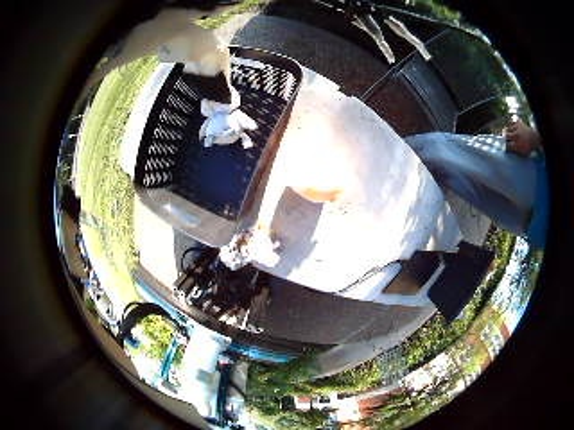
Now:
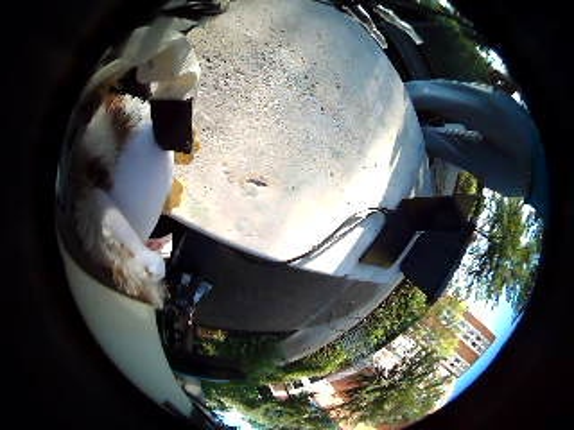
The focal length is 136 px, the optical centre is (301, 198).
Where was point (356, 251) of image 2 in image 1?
[379, 286]
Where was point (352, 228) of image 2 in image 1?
[376, 273]
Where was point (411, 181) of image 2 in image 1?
[427, 234]
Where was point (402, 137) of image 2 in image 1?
[415, 206]
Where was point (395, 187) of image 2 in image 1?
[408, 243]
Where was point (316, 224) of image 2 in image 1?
[350, 274]
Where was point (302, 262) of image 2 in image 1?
[342, 292]
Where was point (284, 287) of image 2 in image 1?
[330, 305]
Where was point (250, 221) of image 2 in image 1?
[315, 275]
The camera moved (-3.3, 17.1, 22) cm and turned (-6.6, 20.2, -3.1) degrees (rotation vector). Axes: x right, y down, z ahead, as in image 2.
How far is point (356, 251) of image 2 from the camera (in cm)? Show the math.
In image 1: (379, 286)
Lens distortion: too large to triangulate
Depth by eye ≈ 37.5 cm
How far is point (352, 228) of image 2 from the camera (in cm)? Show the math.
In image 1: (376, 273)
Lens distortion: too large to triangulate
Depth by eye ≈ 32.2 cm
